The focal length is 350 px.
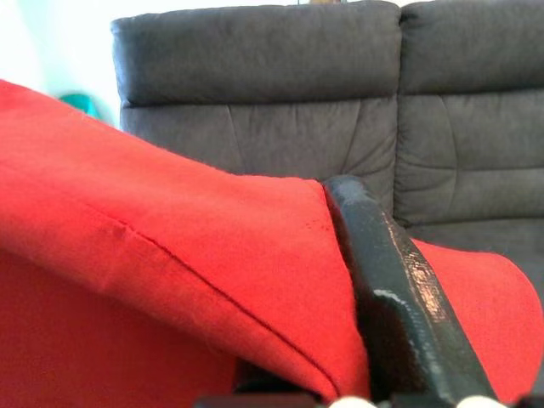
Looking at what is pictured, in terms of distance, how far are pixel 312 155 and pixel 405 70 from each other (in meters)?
0.305

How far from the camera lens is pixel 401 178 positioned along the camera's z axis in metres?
0.877

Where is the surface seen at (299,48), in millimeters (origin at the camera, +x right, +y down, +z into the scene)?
(63, -336, 770)

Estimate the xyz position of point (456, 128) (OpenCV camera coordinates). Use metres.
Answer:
(0.457, -0.170, 0.842)

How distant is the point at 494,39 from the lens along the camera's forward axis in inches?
30.53

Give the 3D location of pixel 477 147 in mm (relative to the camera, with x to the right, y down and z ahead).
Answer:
(511, -125, 848)

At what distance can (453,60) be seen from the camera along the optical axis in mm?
798

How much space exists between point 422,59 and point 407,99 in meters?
0.095

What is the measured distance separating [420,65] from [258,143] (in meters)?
0.426

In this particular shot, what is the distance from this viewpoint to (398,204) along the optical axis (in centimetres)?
89.4

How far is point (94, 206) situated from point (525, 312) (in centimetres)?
10.3

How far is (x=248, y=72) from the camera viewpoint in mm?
781

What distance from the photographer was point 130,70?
80.2cm

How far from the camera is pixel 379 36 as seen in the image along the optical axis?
78.3 centimetres

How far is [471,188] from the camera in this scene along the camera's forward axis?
2.830 feet

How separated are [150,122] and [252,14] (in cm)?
34.2

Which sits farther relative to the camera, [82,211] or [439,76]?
[439,76]

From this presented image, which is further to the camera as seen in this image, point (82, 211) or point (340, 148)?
point (340, 148)

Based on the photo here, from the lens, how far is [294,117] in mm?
825

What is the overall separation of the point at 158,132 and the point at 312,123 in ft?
1.209
